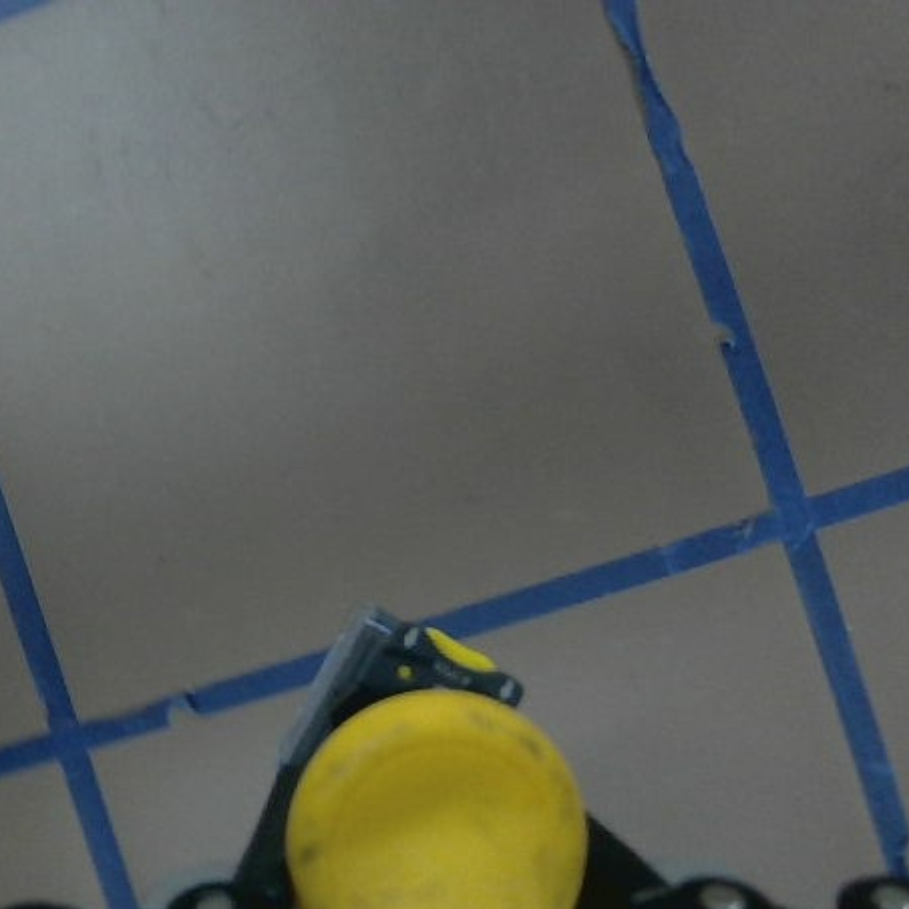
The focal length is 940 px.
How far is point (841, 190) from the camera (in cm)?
28.3
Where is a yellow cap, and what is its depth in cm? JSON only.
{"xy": [435, 825], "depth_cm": 12.5}
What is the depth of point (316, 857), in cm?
12.5
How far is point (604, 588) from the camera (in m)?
0.293
